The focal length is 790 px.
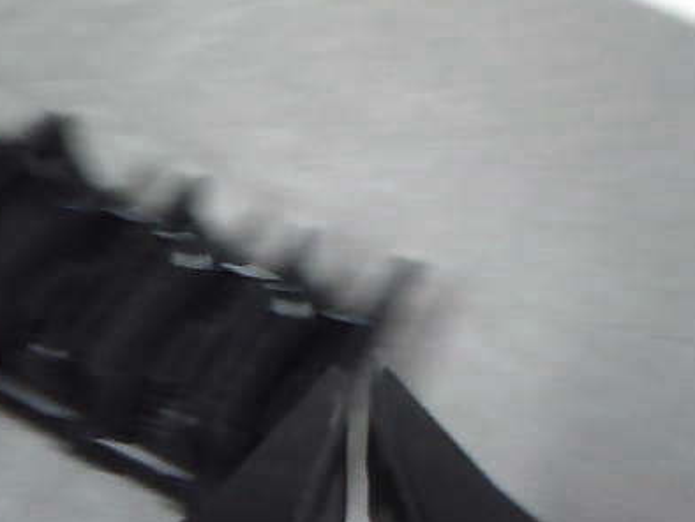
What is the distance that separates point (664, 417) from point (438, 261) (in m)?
0.141

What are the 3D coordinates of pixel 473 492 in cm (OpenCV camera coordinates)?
(1.3, 2.4, 8.5)

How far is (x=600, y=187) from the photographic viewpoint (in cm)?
49.8

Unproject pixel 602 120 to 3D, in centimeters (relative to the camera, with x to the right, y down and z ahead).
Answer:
(17.2, -9.5, 53.2)

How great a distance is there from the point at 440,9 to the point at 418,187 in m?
0.168

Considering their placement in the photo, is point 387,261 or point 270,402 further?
point 387,261

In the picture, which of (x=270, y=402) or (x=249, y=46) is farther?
(x=249, y=46)

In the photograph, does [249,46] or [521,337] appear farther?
[249,46]

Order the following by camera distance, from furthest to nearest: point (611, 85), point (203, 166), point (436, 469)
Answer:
point (611, 85), point (203, 166), point (436, 469)

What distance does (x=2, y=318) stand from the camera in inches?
14.47

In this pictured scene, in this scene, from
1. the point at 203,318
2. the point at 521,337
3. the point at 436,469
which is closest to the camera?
the point at 436,469

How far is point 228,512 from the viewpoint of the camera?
0.272ft

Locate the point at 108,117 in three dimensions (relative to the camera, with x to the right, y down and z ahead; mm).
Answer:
(-141, -85, 465)

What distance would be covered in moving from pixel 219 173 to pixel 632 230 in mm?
251

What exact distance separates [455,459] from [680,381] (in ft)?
1.241

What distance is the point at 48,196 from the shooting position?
1.297 feet

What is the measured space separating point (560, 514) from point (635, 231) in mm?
186

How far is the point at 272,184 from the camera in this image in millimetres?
459

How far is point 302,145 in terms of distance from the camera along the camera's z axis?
0.478m

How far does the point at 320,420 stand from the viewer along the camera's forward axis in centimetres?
10.3

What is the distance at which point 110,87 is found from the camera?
1.564 feet

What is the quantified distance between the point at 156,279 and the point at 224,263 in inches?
1.37

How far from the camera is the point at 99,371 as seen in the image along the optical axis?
362 mm
